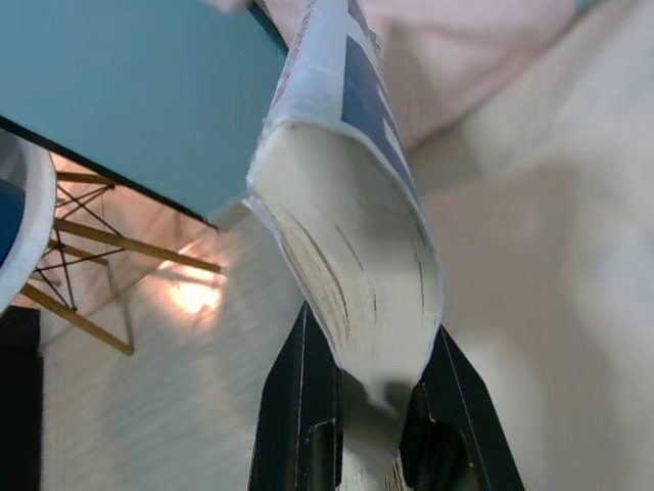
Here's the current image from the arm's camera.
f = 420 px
Subtracting the depth of point (x=352, y=339) from that of point (x=224, y=217) gives 108 centimeters.
As the crow flies, point (x=337, y=181) to point (x=129, y=174) is 97 centimeters.
The estimated depth of point (x=293, y=390) from the camera is 7 centimeters.
